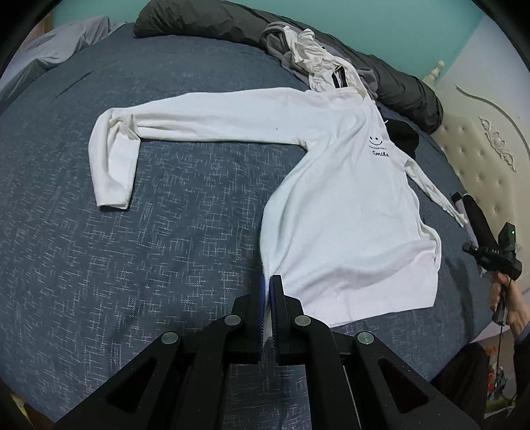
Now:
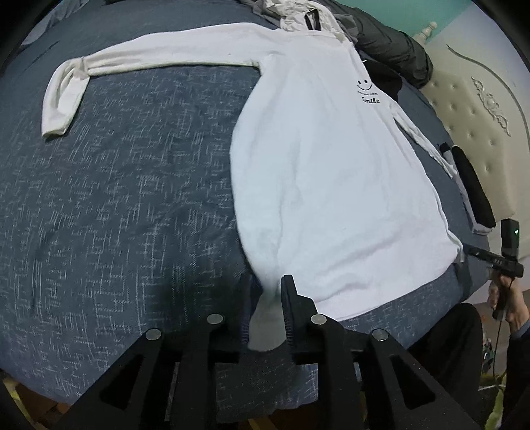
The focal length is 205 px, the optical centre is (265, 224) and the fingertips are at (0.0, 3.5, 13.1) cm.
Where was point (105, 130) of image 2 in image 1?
[171, 212]
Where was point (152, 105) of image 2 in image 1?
[216, 189]
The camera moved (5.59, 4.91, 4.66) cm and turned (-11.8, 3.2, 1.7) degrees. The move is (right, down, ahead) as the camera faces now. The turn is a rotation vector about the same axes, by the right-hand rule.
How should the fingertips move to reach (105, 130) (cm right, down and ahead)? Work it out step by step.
Same point in image 1: (171, 212)
Lens distortion: too large to triangulate
Depth by eye ~ 15.1 cm
Right of the camera ~ -17.1 cm
Down from the camera ~ -10.2 cm
Offset = (right, down, depth) - fingertips = (-17.1, -10.2, 15.1) - (0.0, 3.5, 13.1) = (-17.1, -13.7, 2.0) cm
Between the fingers? no
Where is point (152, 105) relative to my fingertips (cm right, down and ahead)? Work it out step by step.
Same point in image 1: (216, 189)
Lens distortion: too large to triangulate
Depth by eye ~ 18.3 cm
Right of the camera ~ -13.2 cm
Down from the camera ~ -14.0 cm
Offset = (right, down, depth) - fingertips = (-13.2, -14.0, 18.3) - (0.0, 3.5, 13.1) = (-13.2, -17.5, 5.2) cm
Between the fingers? no
